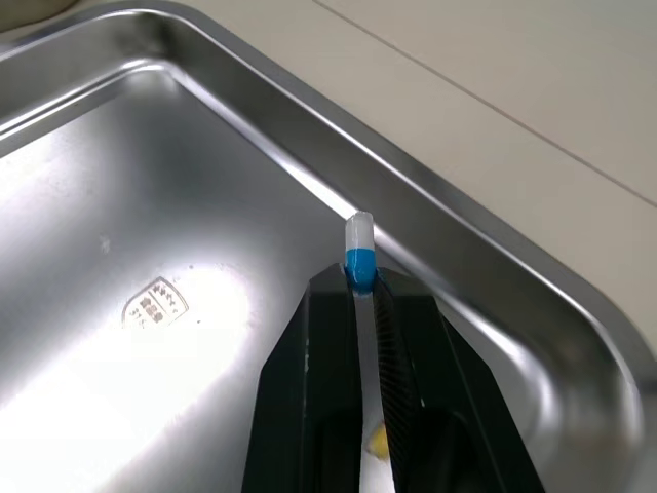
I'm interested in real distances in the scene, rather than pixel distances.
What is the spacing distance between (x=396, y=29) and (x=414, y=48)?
0.02 metres

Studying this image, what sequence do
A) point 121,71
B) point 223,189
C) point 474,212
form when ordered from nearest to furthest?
point 474,212
point 223,189
point 121,71

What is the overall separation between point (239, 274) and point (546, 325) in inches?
4.72

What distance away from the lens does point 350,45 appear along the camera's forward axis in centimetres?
25.2

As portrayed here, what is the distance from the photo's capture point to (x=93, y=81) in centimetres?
21.5

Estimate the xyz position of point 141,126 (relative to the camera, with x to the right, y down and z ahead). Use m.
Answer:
(-0.098, -0.062, 0.207)

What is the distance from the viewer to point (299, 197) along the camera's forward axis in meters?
0.19

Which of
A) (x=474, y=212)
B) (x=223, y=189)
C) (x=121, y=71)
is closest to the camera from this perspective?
(x=474, y=212)

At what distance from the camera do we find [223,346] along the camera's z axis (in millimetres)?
151

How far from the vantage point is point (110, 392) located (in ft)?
0.47

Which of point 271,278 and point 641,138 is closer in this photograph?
point 271,278

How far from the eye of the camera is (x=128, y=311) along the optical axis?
0.515 ft

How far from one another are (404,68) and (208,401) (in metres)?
0.21

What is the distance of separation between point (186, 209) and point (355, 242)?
0.346 feet

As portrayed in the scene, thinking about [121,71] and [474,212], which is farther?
[121,71]

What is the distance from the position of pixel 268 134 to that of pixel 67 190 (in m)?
0.10

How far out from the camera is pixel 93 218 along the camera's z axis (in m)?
0.18

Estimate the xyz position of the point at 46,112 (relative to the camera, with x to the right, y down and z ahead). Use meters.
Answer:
(-0.147, -0.070, 0.206)

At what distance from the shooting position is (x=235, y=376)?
0.479 ft

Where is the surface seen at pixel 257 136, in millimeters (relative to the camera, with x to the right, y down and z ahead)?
(-38, -57, 207)

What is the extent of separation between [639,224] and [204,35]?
0.24 m

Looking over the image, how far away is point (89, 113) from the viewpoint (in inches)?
8.26

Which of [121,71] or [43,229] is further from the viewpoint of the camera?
[121,71]
